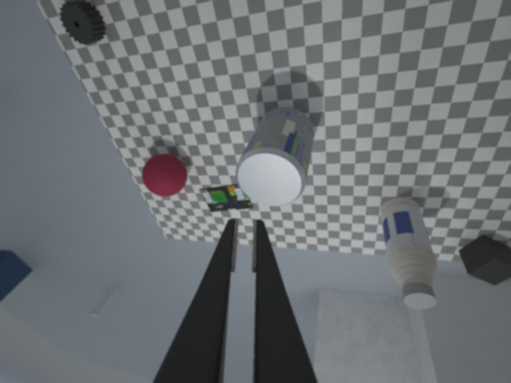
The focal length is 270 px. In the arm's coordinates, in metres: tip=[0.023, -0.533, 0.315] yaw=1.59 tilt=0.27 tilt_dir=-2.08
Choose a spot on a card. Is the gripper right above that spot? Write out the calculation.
Card: at (226, 198)
Where the gripper would land: (299, 84)
Offset right in the picture ≈ -0.097 m
Offset up in the picture ≈ -0.202 m
Picture right, in the arm's axes = (cos(yaw), sin(yaw)) = (cos(1.59), sin(1.59)) = (-0.019, 1.000)
Picture up, in the arm's axes = (-sin(yaw), cos(yaw)) = (-1.000, -0.019)
Move = offset right * picture right + offset up * picture up = -0.097 * (-0.019, 1.000) + (-0.202) * (-1.000, -0.019) = (0.204, -0.093) m
New position = tip + move = (0.023, -0.533) + (0.204, -0.093) = (0.227, -0.626) m
Distance to move = sqrt(0.204^2 + (-0.093)^2) = 0.224 m
Lined up (within 0.02 m)? 0.224 >= 0.02, so no
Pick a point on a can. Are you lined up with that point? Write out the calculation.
Can: at (277, 158)
Where the gripper would land: (299, 84)
Offset right in the picture ≈ -0.003 m
Offset up in the picture ≈ -0.035 m
Picture right, in the arm's axes = (cos(yaw), sin(yaw)) = (cos(1.59), sin(1.59)) = (-0.019, 1.000)
Picture up, in the arm's axes = (-sin(yaw), cos(yaw)) = (-1.000, -0.019)
Move = offset right * picture right + offset up * picture up = -0.003 * (-0.019, 1.000) + (-0.035) * (-1.000, -0.019) = (0.035, -0.002) m
New position = tip + move = (0.023, -0.533) + (0.035, -0.002) = (0.058, -0.535) m
Distance to move = sqrt(0.035^2 + (-0.002)^2) = 0.035 m
Lined up (within 0.02 m)? 0.035 >= 0.02, so no
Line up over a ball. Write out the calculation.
Ball: at (164, 175)
Where the gripper would land: (299, 84)
Offset right in the picture ≈ -0.168 m
Offset up in the picture ≈ -0.130 m
Picture right, in the arm's axes = (cos(yaw), sin(yaw)) = (cos(1.59), sin(1.59)) = (-0.019, 1.000)
Picture up, in the arm's axes = (-sin(yaw), cos(yaw)) = (-1.000, -0.019)
Move = offset right * picture right + offset up * picture up = -0.168 * (-0.019, 1.000) + (-0.130) * (-1.000, -0.019) = (0.133, -0.166) m
New position = tip + move = (0.023, -0.533) + (0.133, -0.166) = (0.156, -0.699) m
Distance to move = sqrt(0.133^2 + (-0.166)^2) = 0.213 m
Already lined up (within 0.02 m)? 0.213 >= 0.02, so no
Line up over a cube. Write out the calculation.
Cube: at (487, 259)
Where the gripper would land: (299, 84)
Offset right in the picture ≈ 0.281 m
Offset up in the picture ≈ -0.182 m
Picture right, in the arm's axes = (cos(yaw), sin(yaw)) = (cos(1.59), sin(1.59)) = (-0.019, 1.000)
Picture up, in the arm's axes = (-sin(yaw), cos(yaw)) = (-1.000, -0.019)
Move = offset right * picture right + offset up * picture up = 0.281 * (-0.019, 1.000) + (-0.182) * (-1.000, -0.019) = (0.177, 0.284) m
New position = tip + move = (0.023, -0.533) + (0.177, 0.284) = (0.200, -0.249) m
Distance to move = sqrt(0.177^2 + 0.284^2) = 0.335 m
Already lined up (within 0.02 m)? 0.335 >= 0.02, so no
